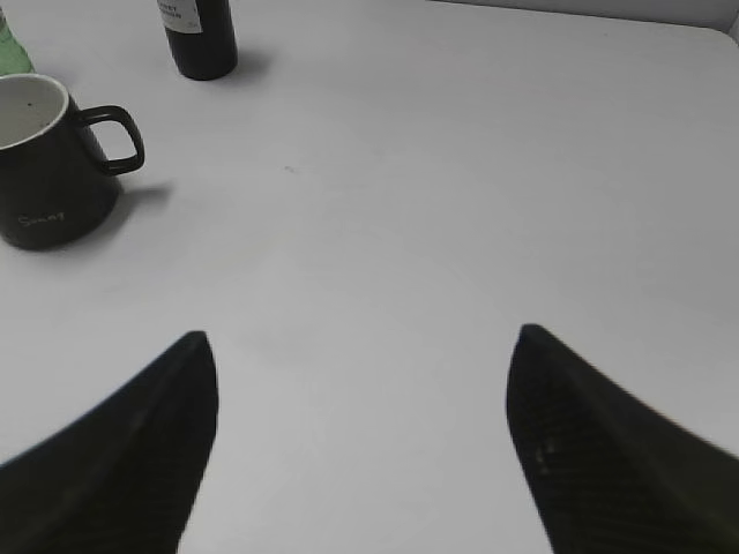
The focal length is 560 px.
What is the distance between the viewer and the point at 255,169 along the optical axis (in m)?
0.451

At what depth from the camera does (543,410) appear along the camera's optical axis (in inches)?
4.06

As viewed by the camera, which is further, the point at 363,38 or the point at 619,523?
the point at 363,38

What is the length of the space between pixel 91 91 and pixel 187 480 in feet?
1.634

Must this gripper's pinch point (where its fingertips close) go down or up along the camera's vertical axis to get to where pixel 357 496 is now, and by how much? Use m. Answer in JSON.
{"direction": "down", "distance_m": 0.100}

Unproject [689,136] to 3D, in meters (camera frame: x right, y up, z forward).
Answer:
(0.269, 0.101, 0.483)

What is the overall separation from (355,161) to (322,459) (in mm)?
240

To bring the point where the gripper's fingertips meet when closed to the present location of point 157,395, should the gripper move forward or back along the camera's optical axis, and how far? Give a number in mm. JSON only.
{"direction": "back", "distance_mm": 31}

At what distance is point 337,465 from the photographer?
308mm

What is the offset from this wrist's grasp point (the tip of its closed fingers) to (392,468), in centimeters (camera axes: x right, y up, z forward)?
(1.2, -8.9, 18.6)

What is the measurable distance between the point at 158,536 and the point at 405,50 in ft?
1.760

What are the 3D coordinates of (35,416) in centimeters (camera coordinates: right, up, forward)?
(-18.9, -9.0, 32.1)

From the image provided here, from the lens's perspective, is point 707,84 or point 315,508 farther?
point 707,84

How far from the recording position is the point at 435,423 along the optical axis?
32.3 centimetres

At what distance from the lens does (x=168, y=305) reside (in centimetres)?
36.8

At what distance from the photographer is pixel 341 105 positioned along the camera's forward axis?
50.4cm

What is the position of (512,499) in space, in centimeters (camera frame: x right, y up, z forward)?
(7.3, -12.7, 29.8)

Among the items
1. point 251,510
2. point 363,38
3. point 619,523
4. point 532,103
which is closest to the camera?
point 619,523

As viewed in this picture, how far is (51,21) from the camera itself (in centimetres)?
58.4

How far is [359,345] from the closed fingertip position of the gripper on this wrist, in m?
0.233

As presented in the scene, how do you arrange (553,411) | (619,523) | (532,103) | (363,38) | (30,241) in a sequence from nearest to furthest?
1. (619,523)
2. (553,411)
3. (30,241)
4. (532,103)
5. (363,38)

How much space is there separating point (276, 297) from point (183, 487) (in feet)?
0.903

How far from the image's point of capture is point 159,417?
8.9 cm

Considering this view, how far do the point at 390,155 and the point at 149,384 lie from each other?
1.270ft

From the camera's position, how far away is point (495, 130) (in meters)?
0.485

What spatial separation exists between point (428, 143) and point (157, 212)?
221 millimetres

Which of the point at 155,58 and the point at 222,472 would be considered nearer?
the point at 222,472
